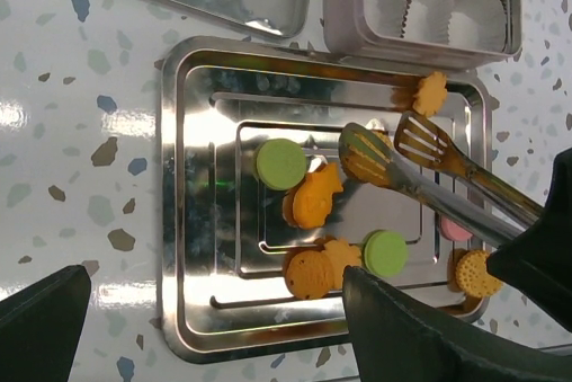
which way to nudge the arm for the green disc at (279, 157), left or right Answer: right
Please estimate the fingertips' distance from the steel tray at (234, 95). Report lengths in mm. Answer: 242 millimeters
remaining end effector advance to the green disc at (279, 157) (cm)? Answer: 19.3 centimeters
